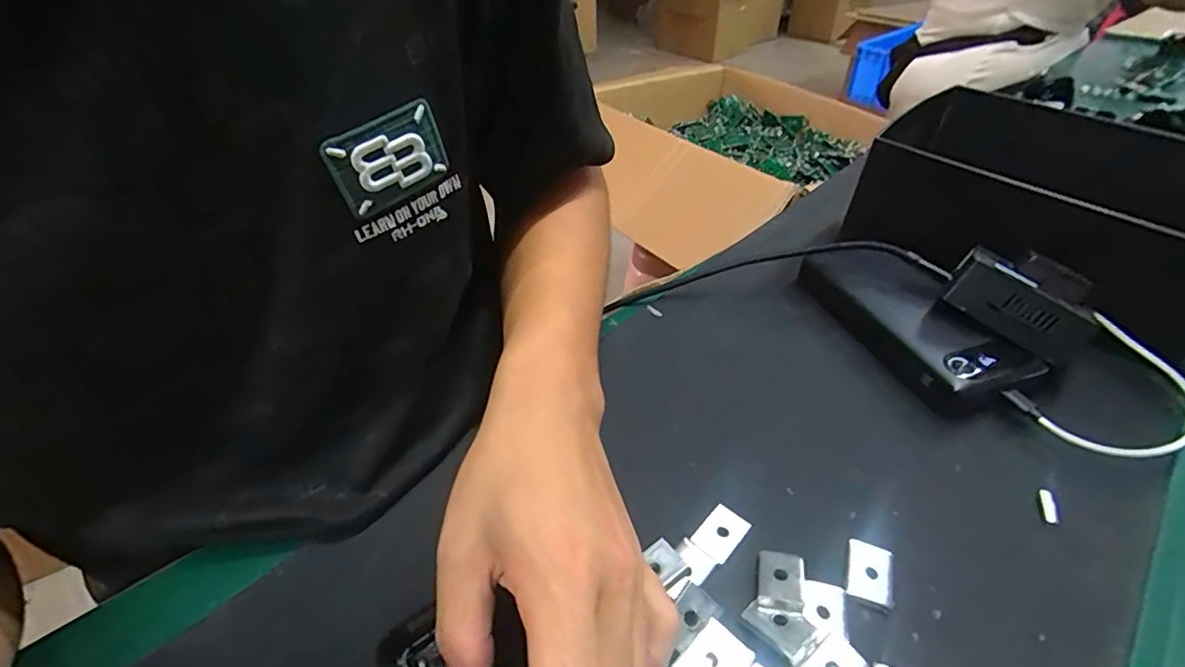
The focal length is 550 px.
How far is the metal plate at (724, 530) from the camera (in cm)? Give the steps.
Edges: (735, 513), (705, 553)
Physical span ≈ 2.5 cm
Span in pixels = √((735 - 705)² + (553 - 513)²) = 50 px
Depth = focal length × physical span / span in pixels = 550 × 2.5 / 50 = 27.5 cm
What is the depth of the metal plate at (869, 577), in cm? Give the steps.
Edges: (849, 539), (890, 607)
Physical span ≈ 3.7 cm
Span in pixels = √((890 - 849)² + (607 - 539)²) = 79 px
Depth = focal length × physical span / span in pixels = 550 × 3.7 / 79 = 25.8 cm
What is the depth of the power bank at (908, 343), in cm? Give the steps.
Edges: (806, 256), (992, 401)
Physical span ≈ 16.2 cm
Span in pixels = √((992 - 806)² + (401 - 256)²) = 236 px
Depth = focal length × physical span / span in pixels = 550 × 16.2 / 236 = 37.8 cm
